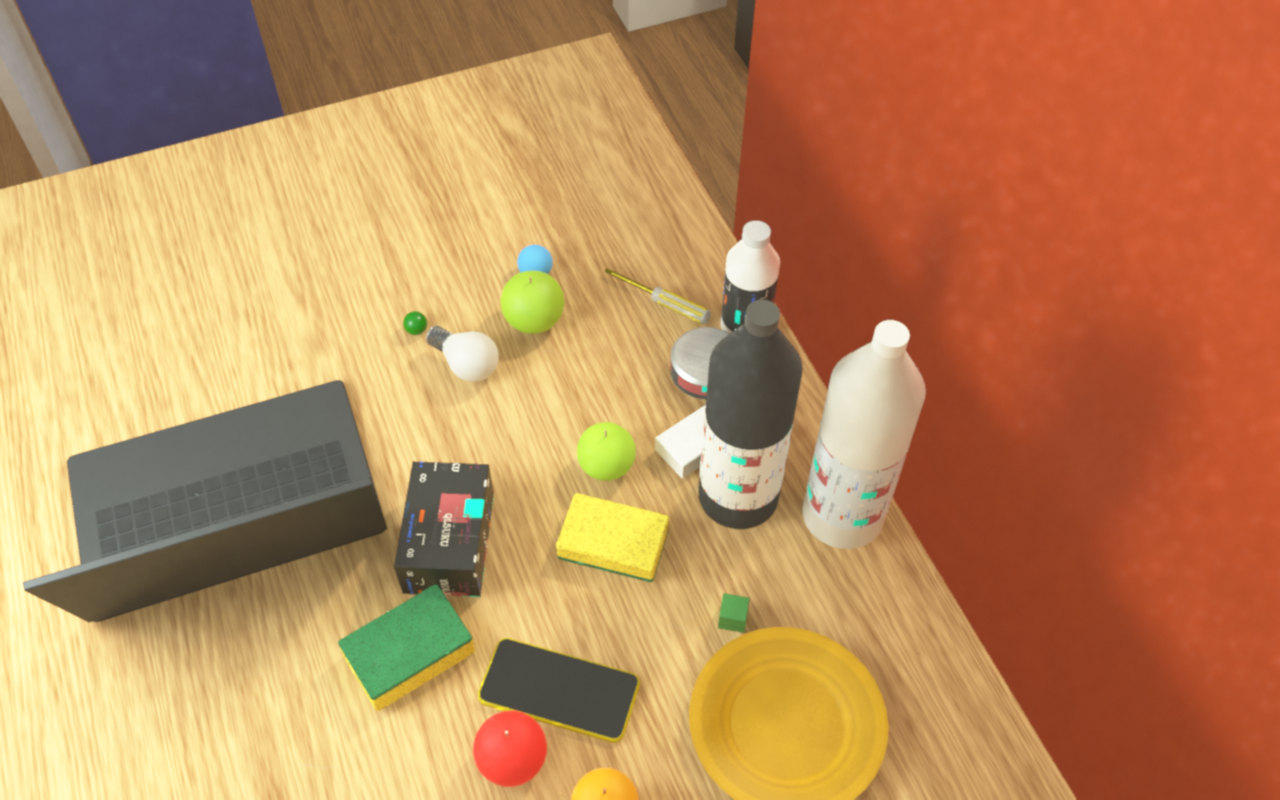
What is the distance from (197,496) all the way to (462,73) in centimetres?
73.4

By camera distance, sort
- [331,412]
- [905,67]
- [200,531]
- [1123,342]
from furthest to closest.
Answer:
[905,67]
[331,412]
[1123,342]
[200,531]

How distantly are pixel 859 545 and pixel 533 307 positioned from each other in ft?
1.491

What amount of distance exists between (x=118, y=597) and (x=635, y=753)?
1.712 ft

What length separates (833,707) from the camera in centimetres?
123.0

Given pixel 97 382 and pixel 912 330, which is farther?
pixel 912 330

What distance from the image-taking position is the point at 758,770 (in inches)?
46.94

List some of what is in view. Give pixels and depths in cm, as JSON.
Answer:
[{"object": "screwdriver", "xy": [670, 300], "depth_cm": 150.8}, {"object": "sponge", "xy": [613, 537], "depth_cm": 130.9}]

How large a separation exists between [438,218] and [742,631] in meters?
0.676

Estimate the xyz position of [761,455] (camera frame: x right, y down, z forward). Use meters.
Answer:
(0.119, 0.054, 1.232)

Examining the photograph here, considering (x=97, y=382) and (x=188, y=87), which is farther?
(x=188, y=87)

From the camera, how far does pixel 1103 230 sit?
127.1 cm

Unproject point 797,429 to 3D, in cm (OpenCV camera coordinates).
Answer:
(17.8, 3.3, 142.4)

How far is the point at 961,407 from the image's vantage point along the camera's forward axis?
168.0 cm

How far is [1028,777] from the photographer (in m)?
1.195

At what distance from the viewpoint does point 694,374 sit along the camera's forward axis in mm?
1424

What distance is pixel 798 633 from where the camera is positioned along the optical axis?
4.141 feet

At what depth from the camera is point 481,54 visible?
303.8 cm
